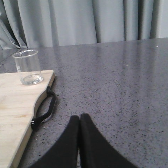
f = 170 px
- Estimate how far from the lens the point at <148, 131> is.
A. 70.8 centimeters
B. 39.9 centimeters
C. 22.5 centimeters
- C.
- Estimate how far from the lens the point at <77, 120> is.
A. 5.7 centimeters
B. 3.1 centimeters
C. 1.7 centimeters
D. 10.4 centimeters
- D.
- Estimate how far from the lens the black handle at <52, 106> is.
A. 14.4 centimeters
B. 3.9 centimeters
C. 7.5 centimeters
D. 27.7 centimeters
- D.
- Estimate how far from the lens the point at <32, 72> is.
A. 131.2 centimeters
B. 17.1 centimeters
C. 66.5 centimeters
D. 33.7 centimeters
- D.
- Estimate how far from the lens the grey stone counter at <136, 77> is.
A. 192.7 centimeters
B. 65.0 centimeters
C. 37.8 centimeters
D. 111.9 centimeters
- C.
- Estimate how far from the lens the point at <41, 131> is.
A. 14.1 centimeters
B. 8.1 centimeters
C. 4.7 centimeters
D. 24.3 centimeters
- D.
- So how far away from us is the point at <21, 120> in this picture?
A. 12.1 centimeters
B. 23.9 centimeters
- B.
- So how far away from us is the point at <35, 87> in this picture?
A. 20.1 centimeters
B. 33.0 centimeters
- B.
